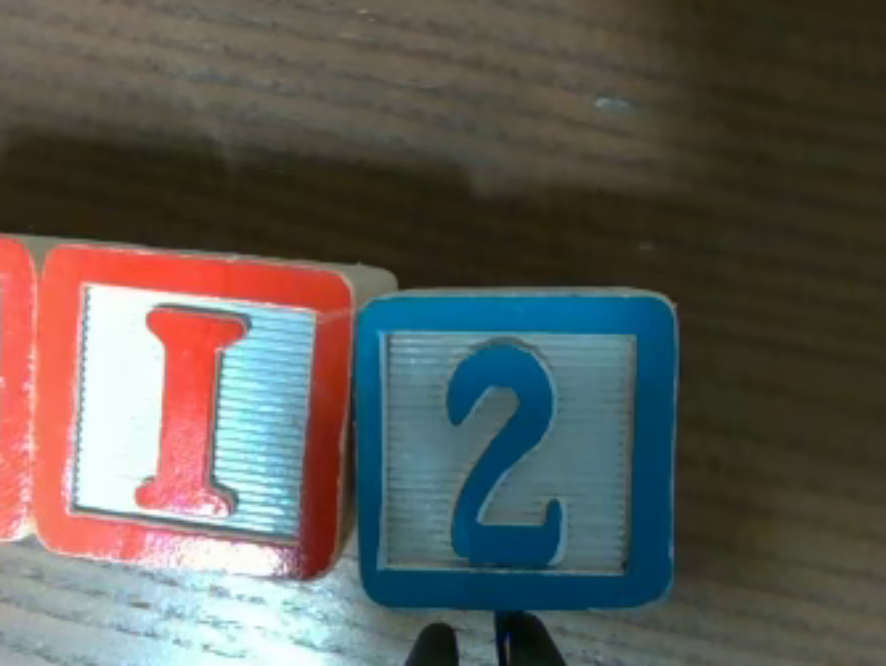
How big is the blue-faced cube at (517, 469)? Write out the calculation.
Physical size ≈ 3.0 cm
Edges: (517, 290), (517, 608)
Size in pixels = 608 - 290 = 318 px
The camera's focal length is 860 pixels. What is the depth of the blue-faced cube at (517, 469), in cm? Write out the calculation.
Depth = focal length · physical size / size in pixels = 860 · 3.0 / 318 = 8.1 cm
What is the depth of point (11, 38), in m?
0.108
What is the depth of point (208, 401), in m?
0.081
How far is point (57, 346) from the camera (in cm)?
8.1
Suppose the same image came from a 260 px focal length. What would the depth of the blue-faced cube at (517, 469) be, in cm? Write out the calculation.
Depth = focal length · physical size / size in pixels = 260 · 3.0 / 318 = 2.5 cm
